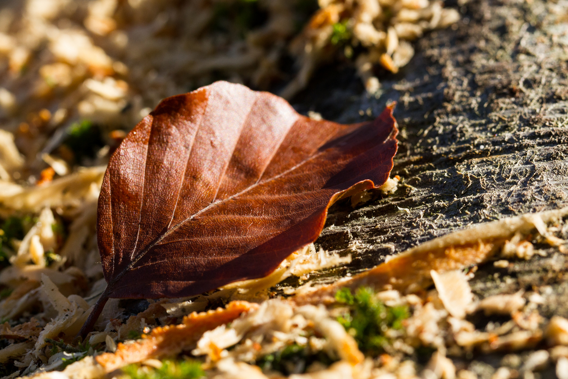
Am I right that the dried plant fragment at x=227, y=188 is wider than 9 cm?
No
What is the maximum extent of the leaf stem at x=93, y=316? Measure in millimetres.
11 mm
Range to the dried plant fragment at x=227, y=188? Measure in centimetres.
12.9 cm
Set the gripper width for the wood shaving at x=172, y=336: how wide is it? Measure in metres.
0.005 m
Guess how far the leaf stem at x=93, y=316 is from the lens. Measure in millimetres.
123 mm
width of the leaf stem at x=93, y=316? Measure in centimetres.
0.2 cm
